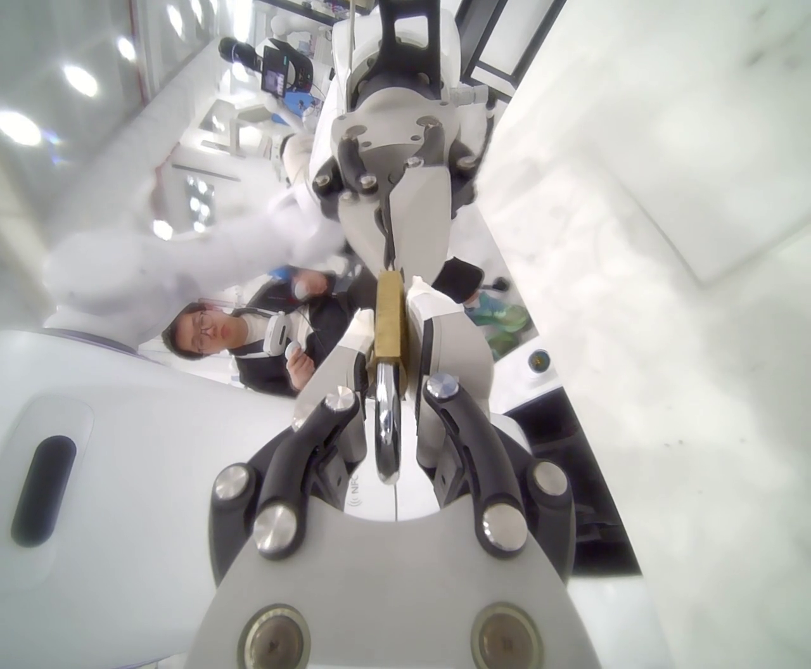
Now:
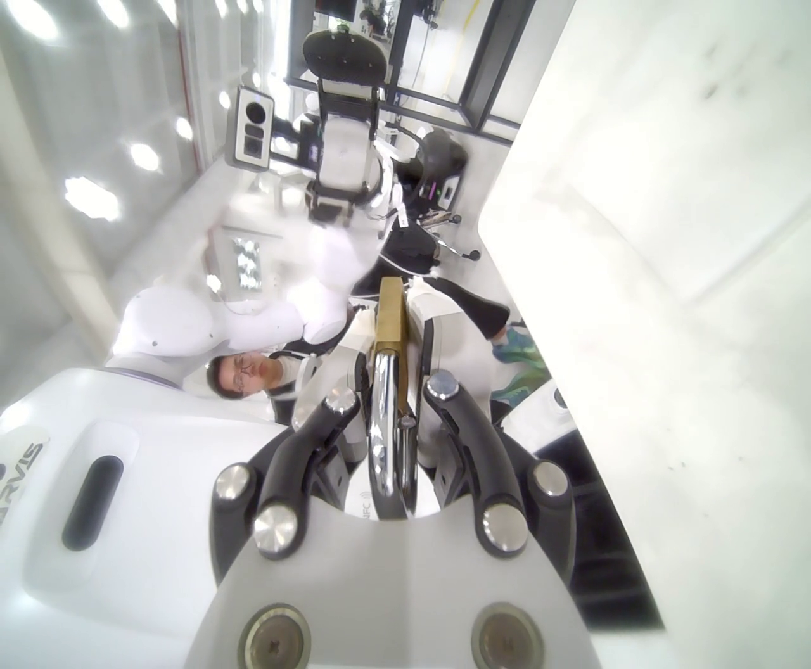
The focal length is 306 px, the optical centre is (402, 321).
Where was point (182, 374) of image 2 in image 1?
[137, 335]
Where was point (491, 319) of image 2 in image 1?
[466, 284]
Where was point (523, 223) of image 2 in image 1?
[523, 183]
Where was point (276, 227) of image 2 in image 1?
[233, 168]
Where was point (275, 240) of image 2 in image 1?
[232, 183]
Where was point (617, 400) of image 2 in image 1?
[615, 375]
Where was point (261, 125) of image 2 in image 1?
moved
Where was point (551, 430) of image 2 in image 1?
[521, 394]
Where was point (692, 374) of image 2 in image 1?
[701, 355]
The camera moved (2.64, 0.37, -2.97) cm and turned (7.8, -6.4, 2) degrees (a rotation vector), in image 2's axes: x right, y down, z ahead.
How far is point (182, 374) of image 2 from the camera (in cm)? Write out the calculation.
Match in image 1: (137, 335)
Lens distortion: too large to triangulate
Estimated depth ≈ 40.6 cm
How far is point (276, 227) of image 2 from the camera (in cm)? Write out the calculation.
Match in image 1: (233, 168)
Lens distortion: small
With the camera's turn undone = (233, 168) rotated by (-7.8, 6.4, -2) degrees = (279, 228)
Disparity in x = 279 - 276 = 3 px, too small to triangulate
Estimated depth ≈ 481.1 cm
